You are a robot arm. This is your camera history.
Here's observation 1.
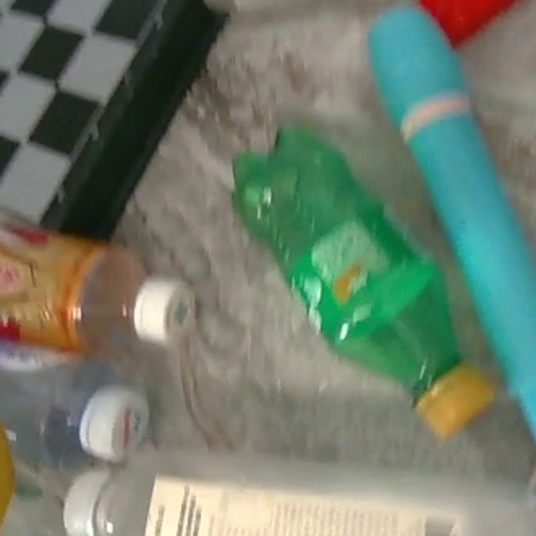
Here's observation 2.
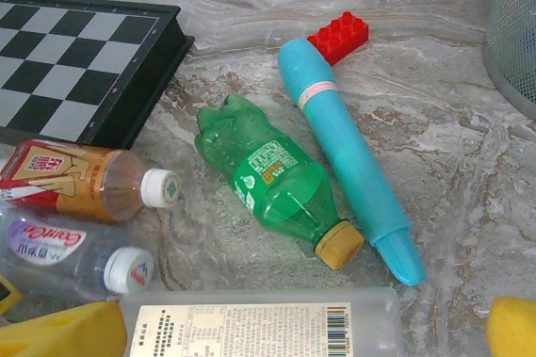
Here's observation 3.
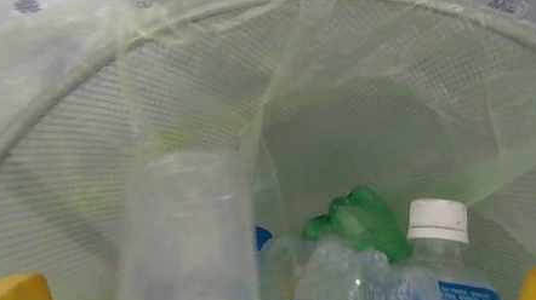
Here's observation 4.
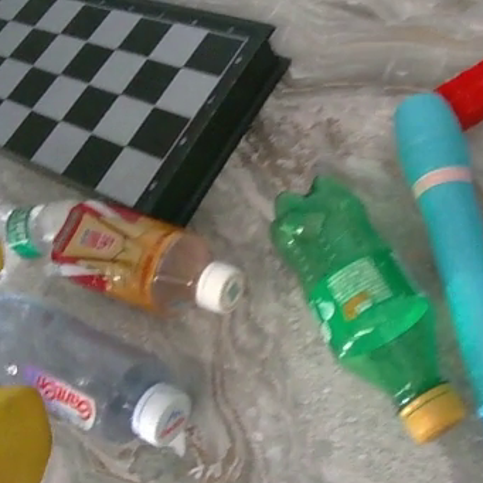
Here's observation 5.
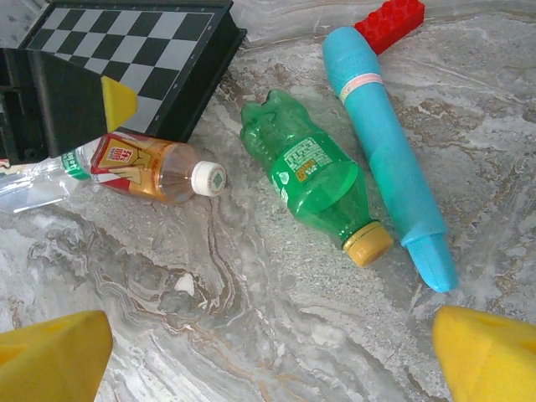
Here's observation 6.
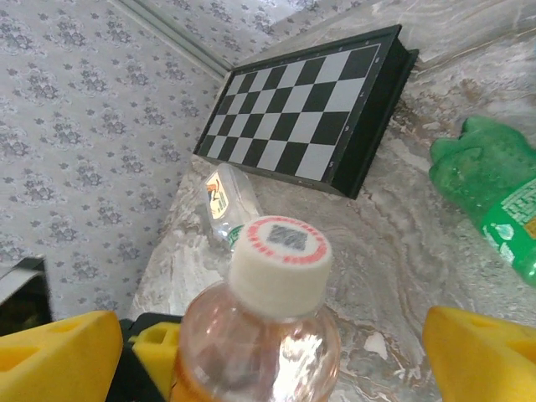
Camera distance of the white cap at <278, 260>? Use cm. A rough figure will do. 9 cm from the camera.
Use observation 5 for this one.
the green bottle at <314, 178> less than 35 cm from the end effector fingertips Yes
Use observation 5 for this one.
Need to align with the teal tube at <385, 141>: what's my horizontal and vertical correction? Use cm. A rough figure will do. It needs 9 cm right and 1 cm up.
